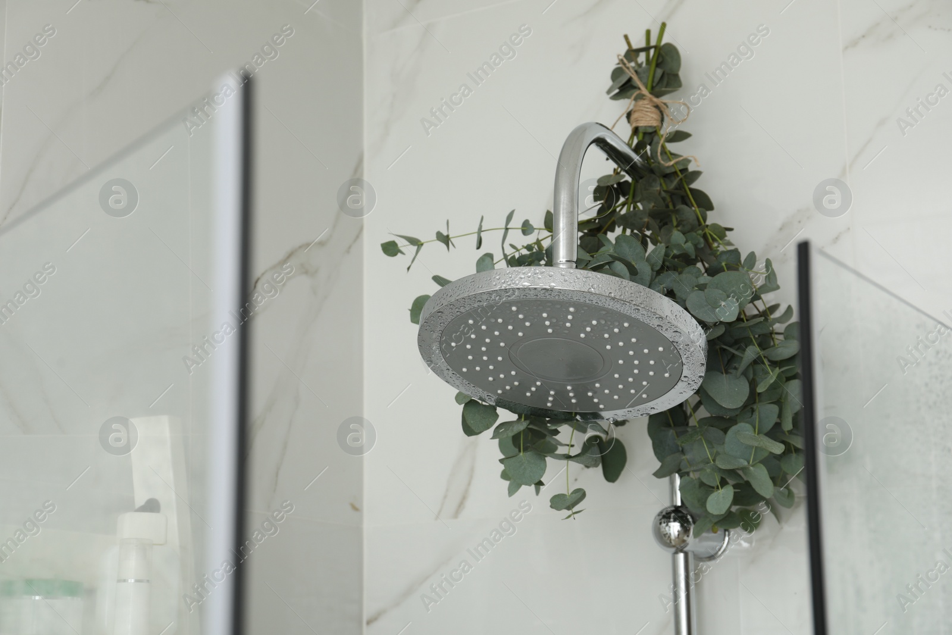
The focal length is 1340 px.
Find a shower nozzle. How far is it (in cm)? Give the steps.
Position in the image: (566, 325)
Edge pixels: (420, 320), (702, 331)
Size in the image = √((702 − 420)² + (331 − 320)²) = 282 px
Actual size ≈ 21.8 cm
Depth = focal length × actual size ÷ size in the image = 1340 × 21.8 ÷ 282 = 103.6 cm
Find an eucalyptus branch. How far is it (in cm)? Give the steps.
Position in the image: (701, 282)
Edge pixels: (625, 38), (716, 529)
Size in the image = √((716 − 625)² + (529 − 38)²) = 499 px
Actual size ≈ 46.3 cm
Depth = focal length × actual size ÷ size in the image = 1340 × 46.3 ÷ 499 = 124.3 cm
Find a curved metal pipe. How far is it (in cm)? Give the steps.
Position in the image: (571, 183)
Edge pixels: (552, 263), (606, 128)
Size in the image = √((606 − 552)² + (263 − 128)²) = 145 px
Actual size ≈ 11.6 cm
Depth = focal length × actual size ÷ size in the image = 1340 × 11.6 ÷ 145 = 107.2 cm
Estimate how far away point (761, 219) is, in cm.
138.1
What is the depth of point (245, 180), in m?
0.735
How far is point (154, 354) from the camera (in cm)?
79.4
